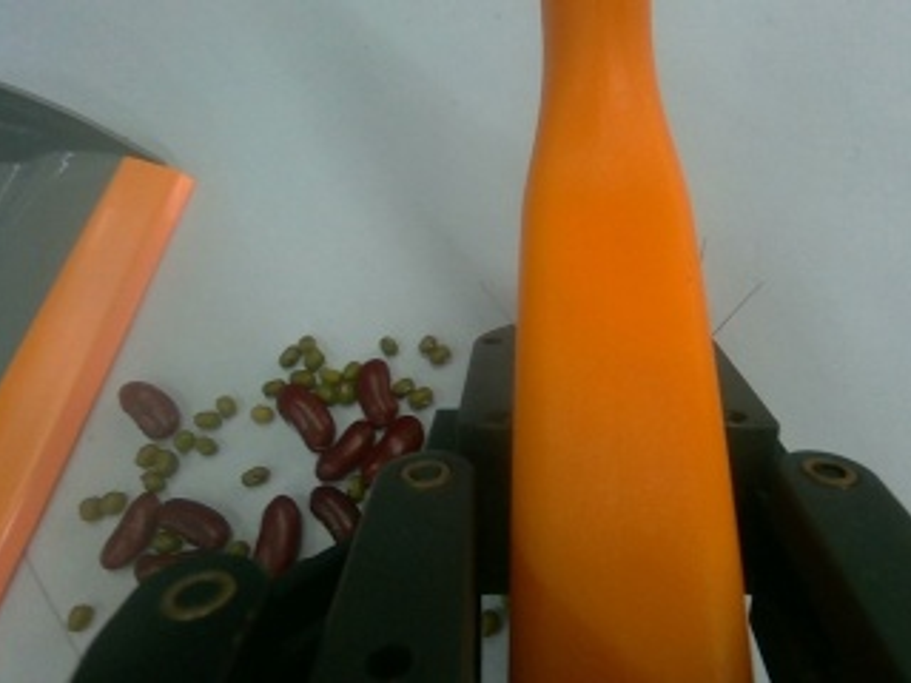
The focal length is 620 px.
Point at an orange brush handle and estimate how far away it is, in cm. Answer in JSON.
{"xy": [624, 547], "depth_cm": 6.5}
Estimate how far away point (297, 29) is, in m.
0.18
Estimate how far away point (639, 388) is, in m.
0.07
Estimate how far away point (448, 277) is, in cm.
15.1
